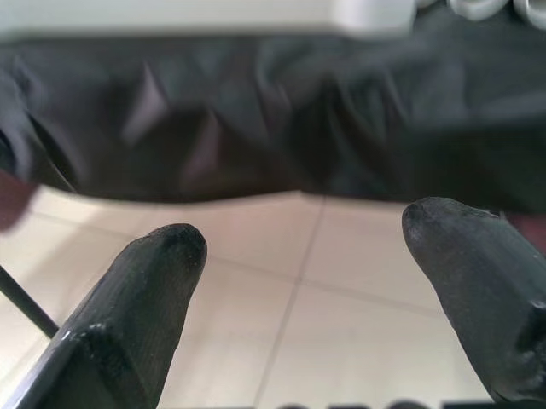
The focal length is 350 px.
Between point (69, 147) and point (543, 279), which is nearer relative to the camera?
point (543, 279)

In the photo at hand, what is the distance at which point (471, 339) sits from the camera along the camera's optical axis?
0.073m

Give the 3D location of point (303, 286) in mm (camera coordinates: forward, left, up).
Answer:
(998, -84, -251)

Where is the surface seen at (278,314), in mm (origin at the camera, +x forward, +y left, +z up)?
(918, -11, -307)

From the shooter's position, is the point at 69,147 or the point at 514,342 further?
the point at 69,147

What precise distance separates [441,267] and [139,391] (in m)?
0.071

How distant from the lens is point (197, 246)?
9.4 centimetres

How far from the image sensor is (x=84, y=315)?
0.060 meters

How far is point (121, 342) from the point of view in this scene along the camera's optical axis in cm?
6.0

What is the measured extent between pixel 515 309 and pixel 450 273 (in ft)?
0.063

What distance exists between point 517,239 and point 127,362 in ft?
0.259

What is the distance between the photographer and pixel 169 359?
78mm

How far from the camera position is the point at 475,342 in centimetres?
7.1

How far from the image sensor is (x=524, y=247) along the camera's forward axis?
0.218 feet

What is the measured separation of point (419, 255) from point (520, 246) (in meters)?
0.029

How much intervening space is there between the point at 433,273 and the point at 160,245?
6.8 cm

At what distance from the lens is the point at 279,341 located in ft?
2.841

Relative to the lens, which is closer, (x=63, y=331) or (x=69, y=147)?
(x=63, y=331)

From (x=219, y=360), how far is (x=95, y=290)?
84.9cm

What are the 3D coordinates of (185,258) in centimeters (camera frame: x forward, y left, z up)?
(8.7, 2.3, -1.5)

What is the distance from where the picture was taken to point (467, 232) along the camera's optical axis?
0.075 m
